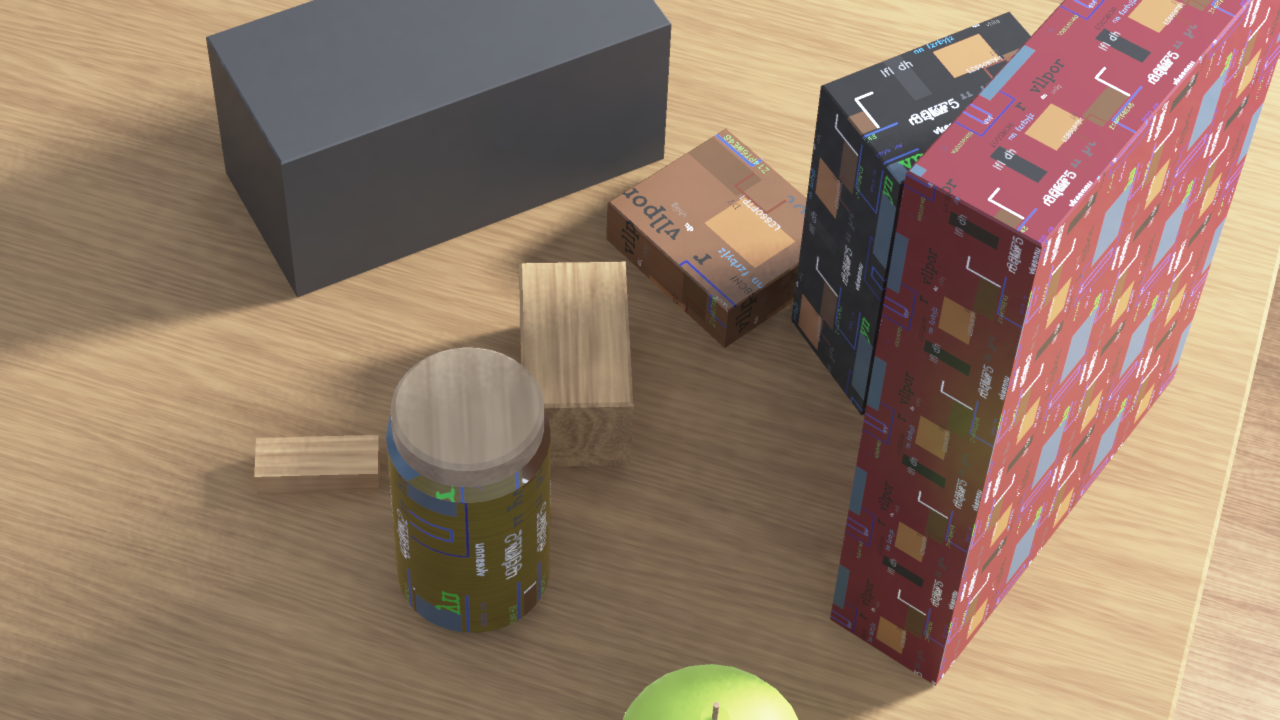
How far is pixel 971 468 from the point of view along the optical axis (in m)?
0.956

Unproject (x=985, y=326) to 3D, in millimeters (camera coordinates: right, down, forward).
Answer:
(121, -12, 894)

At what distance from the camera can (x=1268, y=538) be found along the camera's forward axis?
196.5 centimetres

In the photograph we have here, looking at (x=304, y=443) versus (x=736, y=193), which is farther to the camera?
(x=736, y=193)

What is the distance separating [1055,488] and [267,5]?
0.492 m

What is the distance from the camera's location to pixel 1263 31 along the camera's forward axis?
96.4 cm

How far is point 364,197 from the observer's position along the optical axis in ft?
3.814

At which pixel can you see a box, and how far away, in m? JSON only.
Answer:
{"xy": [715, 235], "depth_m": 1.187}

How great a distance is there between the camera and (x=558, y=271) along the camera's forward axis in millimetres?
1147

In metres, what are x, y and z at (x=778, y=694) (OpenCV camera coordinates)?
(0.055, 0.132, 1.010)

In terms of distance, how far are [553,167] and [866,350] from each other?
7.34 inches

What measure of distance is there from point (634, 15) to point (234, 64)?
0.184 metres

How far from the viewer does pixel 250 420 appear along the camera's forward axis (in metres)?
1.150

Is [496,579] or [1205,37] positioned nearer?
[1205,37]

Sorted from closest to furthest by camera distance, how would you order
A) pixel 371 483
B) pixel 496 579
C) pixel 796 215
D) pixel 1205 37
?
pixel 1205 37 < pixel 496 579 < pixel 371 483 < pixel 796 215

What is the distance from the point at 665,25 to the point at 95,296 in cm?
29.3

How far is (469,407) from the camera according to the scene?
3.298ft

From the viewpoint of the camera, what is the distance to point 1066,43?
904 millimetres
